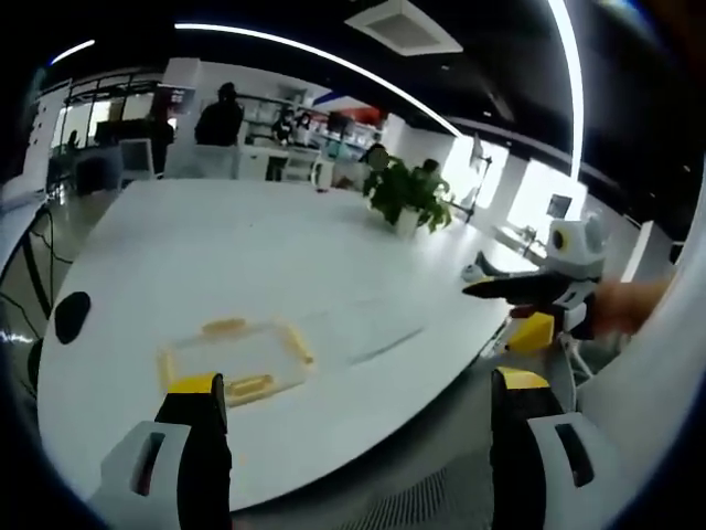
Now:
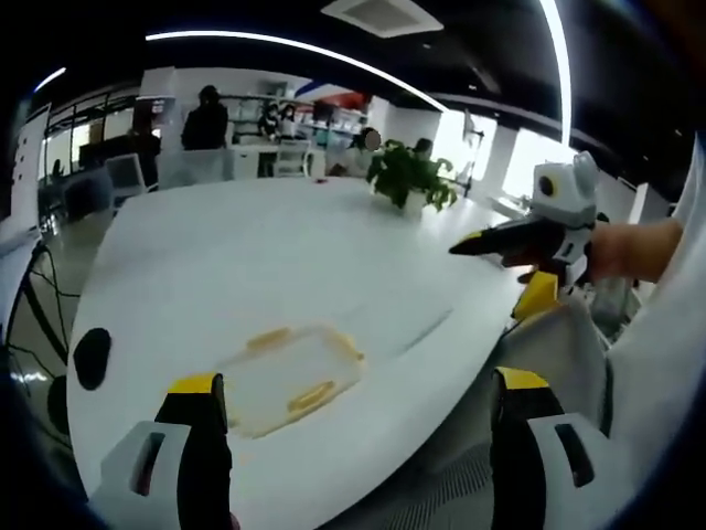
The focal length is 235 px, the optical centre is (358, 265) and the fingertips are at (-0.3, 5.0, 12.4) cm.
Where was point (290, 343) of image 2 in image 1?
[247, 335]
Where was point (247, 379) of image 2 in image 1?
[199, 360]
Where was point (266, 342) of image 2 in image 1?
[222, 330]
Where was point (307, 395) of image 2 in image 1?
[242, 383]
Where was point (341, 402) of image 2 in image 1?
[281, 399]
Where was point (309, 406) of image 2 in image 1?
[246, 395]
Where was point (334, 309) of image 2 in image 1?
[297, 311]
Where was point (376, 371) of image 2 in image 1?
[325, 376]
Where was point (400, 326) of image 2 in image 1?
[362, 337]
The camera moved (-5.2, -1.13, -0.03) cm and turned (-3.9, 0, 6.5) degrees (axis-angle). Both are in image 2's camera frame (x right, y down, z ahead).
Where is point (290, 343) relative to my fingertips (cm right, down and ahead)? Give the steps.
In image 1: (247, 335)
Lens distortion: too large to triangulate
Depth by eye ≈ 29.8 cm
Right of the camera ≈ -9.3 cm
Down from the camera ≈ 10.7 cm
Offset = (right, down, depth) - fingertips = (-9.3, 10.7, 29.8) - (-0.3, 5.0, 12.4) = (-9.0, 5.7, 17.4) cm
Between the fingers? no
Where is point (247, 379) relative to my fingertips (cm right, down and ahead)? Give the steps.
In image 1: (199, 360)
Lens distortion: too large to triangulate
Depth by eye ≈ 23.4 cm
Right of the camera ≈ -13.3 cm
Down from the camera ≈ 13.6 cm
Offset = (right, down, depth) - fingertips = (-13.3, 13.6, 23.4) - (-0.3, 5.0, 12.4) = (-13.0, 8.6, 11.0) cm
Between the fingers? no
